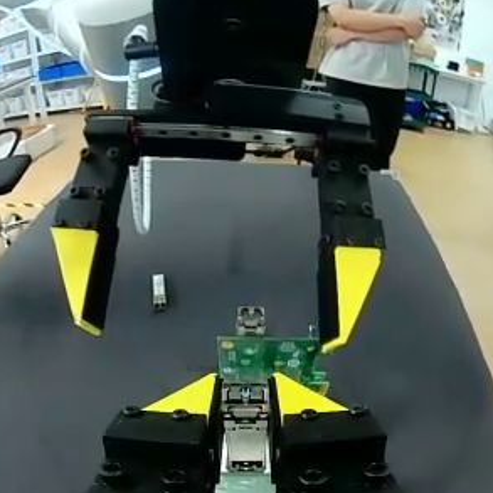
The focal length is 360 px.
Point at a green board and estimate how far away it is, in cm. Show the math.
Position in the image: (249, 360)
Endpoints: (218, 362), (316, 365)
Size in pixels = √((316 − 218)² + (365 − 362)²) = 98 px
Actual size ≈ 5.7 cm
Distance from the camera = focal length × actual size ÷ size in pixels = 360 × 5.7 ÷ 98 = 20.9 cm
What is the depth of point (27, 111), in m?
3.436
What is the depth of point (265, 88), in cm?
15.3
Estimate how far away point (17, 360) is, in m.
0.320
